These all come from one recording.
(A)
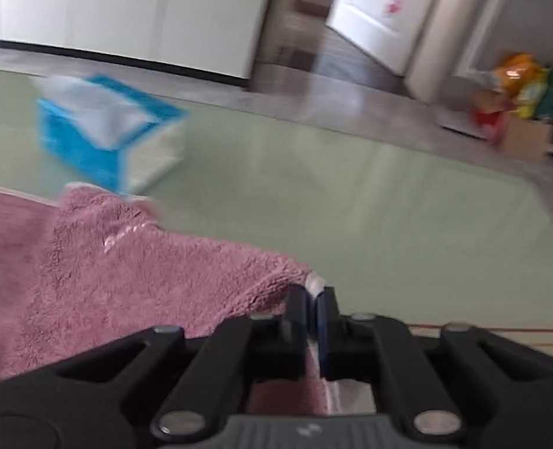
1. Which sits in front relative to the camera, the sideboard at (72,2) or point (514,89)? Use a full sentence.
Between point (514,89) and the sideboard at (72,2), the nearer to the camera turns out to be the sideboard at (72,2).
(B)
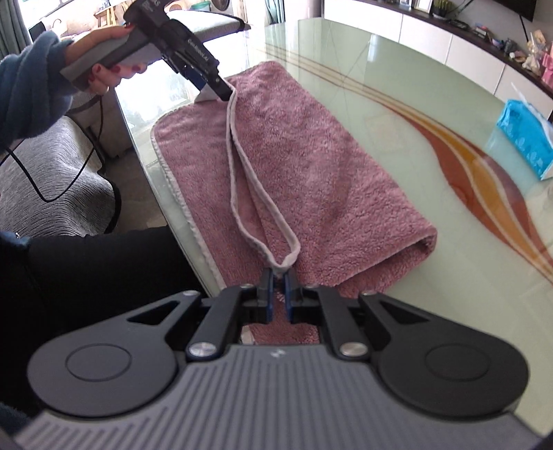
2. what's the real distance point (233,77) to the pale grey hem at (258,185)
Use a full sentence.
Measured point to point, point (233,77) and the pale grey hem at (258,185) are 25.1 cm apart.
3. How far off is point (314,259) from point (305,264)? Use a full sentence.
A string stretched from point (305,264) to point (314,259) would measure 0.7 cm.
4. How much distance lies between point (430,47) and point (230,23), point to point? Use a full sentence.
The Euclidean distance from point (430,47) to point (230,23) measures 123.7 cm.
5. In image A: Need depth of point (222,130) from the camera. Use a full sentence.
From the look of it, point (222,130) is 51.8 cm from the camera.
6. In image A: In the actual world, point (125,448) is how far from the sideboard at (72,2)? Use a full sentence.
The distance separating point (125,448) and the sideboard at (72,2) is roughly 178.3 cm.
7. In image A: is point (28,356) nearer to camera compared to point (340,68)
Yes
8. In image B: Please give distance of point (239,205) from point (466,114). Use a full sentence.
Measured in 3D, the distance from point (239,205) to point (466,114) is 39.1 cm.
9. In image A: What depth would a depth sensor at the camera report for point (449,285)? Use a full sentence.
Measured from the camera, point (449,285) is 40.8 cm away.
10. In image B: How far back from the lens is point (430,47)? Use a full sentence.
Point (430,47) has a depth from the camera of 114.3 cm.
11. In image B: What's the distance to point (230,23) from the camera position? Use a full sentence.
Seen from the camera, point (230,23) lies at a depth of 82.6 cm.
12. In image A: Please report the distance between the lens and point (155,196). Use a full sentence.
The distance between the lens and point (155,196) is 40.6 cm.
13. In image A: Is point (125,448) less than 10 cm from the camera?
Yes
